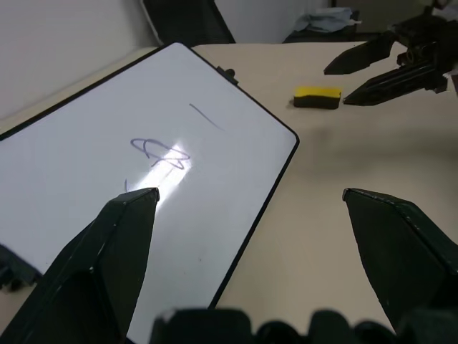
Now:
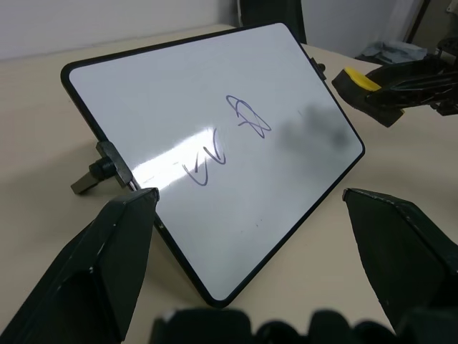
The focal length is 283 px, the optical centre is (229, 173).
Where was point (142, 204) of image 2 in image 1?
on the gripper
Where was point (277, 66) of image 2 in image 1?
[182, 88]
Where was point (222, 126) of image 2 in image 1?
[133, 173]
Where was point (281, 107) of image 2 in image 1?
[196, 128]
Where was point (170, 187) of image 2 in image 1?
hidden
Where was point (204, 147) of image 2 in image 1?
hidden
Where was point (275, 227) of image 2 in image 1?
[220, 257]
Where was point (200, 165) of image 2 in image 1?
hidden
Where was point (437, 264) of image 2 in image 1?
on the gripper
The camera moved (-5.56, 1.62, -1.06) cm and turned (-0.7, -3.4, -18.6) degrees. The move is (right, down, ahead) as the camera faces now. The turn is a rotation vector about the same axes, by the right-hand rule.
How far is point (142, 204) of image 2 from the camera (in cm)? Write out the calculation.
In image 1: it moves with the camera, so can't triangulate
Depth by eye ≈ 8.9 cm
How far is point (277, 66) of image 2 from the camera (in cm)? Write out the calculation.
In image 1: (182, 88)
Lens distortion: small
With the camera's turn undone = (182, 88) rotated by (0.7, 3.4, 18.6) degrees = (229, 77)
Shift in x = 229 - 277 = -48 px
Pixels from centre = 229 - 229 = 0 px
Depth = (focal length * move right - pixels from centre * move ahead) / shift = (283 * (-5.56) - 0 * (-1.06)) / (-48) = (-1573.48 - 0) / (-48) = -1573.48 / (-48) = 32.8 cm
